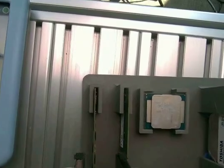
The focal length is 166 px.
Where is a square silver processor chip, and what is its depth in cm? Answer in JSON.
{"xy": [165, 111], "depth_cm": 20.7}
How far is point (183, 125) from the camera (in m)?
0.211
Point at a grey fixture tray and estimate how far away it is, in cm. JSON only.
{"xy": [157, 147], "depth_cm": 22.0}
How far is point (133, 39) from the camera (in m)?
0.227
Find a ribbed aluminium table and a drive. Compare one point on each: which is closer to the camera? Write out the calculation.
Ribbed aluminium table: pixel (157, 55), depth ≈ 22.7 cm
Drive: pixel (219, 143), depth ≈ 19.7 cm
Compare the depths: 19.7 < 22.7
Answer: drive
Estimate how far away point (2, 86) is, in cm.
18.3
